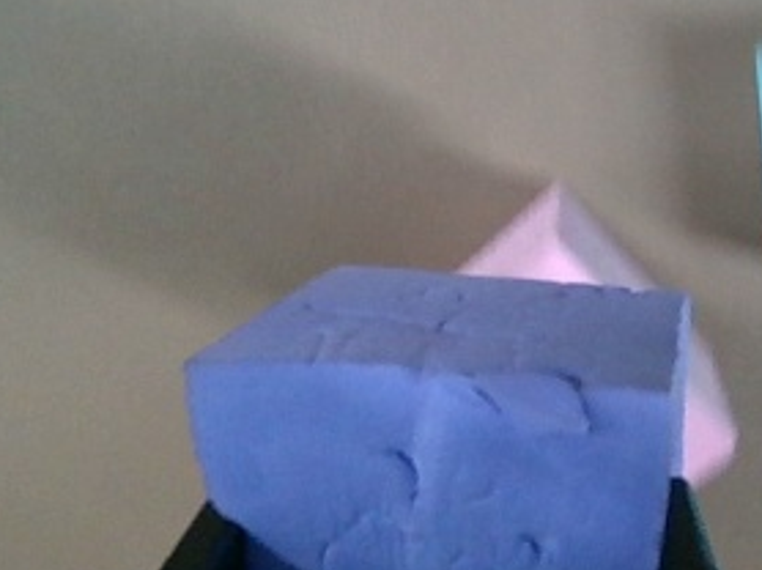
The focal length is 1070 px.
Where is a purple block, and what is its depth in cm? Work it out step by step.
Pixel: (442, 450)
Edge pixels: (248, 529), (655, 558)
Apparent size = sqrt((655 - 248)^2 + (558 - 529)^2) = 408 px
Actual size ≈ 5.2 cm
Depth = focal length * actual size / apparent size = 1070 * 5.2 / 408 = 13.6 cm
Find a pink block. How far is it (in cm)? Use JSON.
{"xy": [552, 242], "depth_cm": 24.1}
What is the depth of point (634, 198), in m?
0.292
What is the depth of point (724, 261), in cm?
29.4
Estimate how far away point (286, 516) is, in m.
0.133
